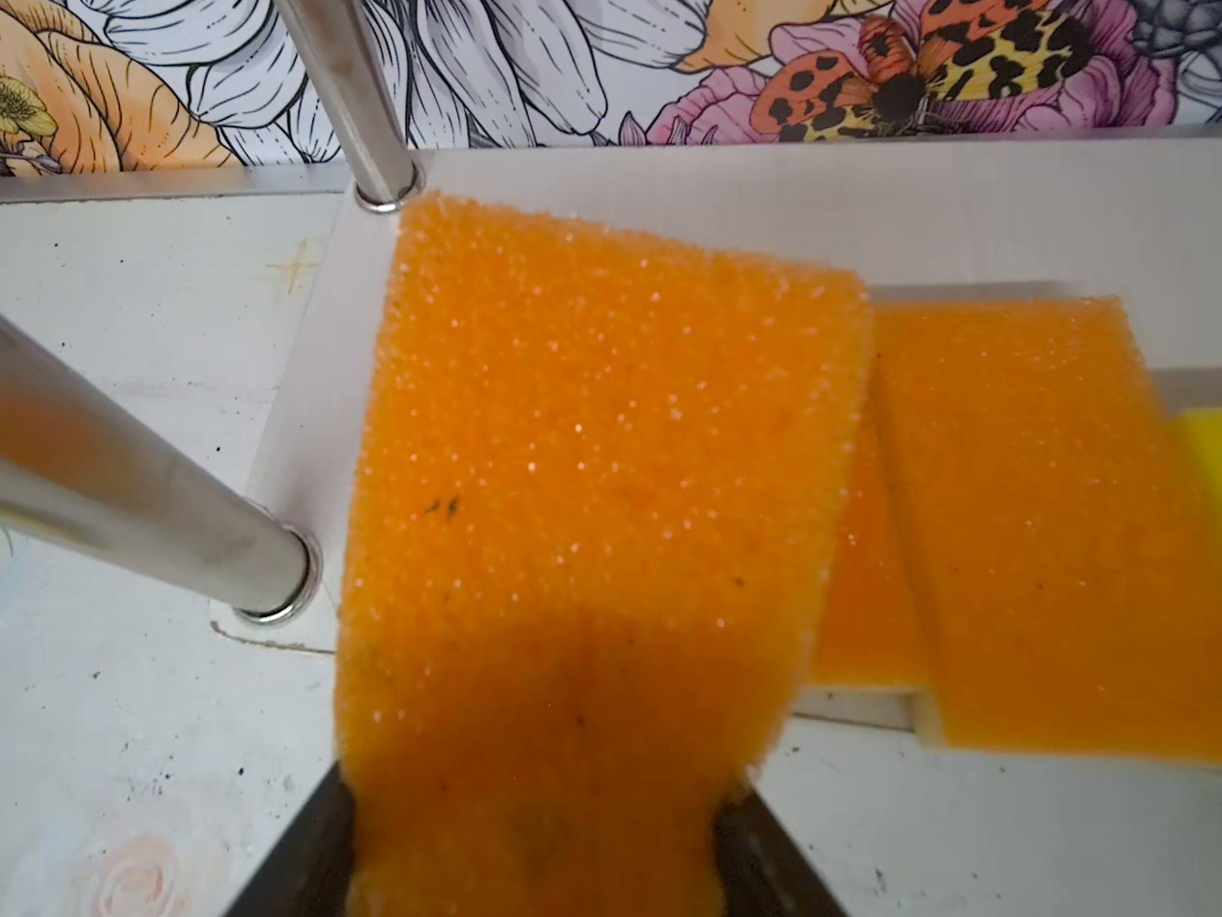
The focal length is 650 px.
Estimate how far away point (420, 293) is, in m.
0.089
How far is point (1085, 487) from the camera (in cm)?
17.0
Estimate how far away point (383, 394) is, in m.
0.089
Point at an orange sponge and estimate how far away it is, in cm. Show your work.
Position in the image: (1100, 646)
Opposite edges: (912, 571), (1210, 509)
Apparent size = √((1210 - 912)² + (571 - 509)²) = 304 px
Physical size ≈ 7.5 cm
Distance from the camera = focal length · physical size / apparent size = 650 · 7.5 / 304 = 16.0 cm
